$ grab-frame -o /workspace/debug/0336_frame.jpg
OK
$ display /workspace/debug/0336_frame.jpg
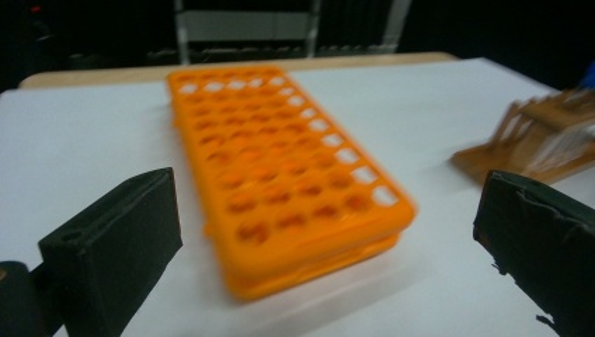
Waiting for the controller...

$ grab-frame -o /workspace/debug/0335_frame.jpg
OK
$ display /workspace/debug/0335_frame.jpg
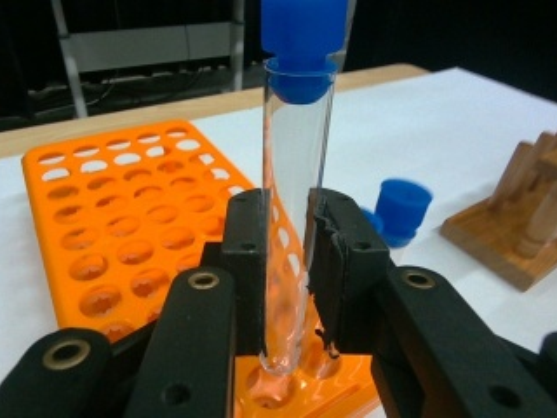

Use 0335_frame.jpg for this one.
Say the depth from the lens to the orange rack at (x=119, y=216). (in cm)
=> approx. 20 cm
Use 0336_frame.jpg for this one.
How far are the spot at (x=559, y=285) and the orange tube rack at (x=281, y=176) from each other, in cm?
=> approx. 16 cm
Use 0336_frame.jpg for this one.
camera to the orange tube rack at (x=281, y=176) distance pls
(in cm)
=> approx. 20 cm
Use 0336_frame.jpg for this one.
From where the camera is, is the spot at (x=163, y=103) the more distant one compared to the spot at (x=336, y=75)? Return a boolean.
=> false
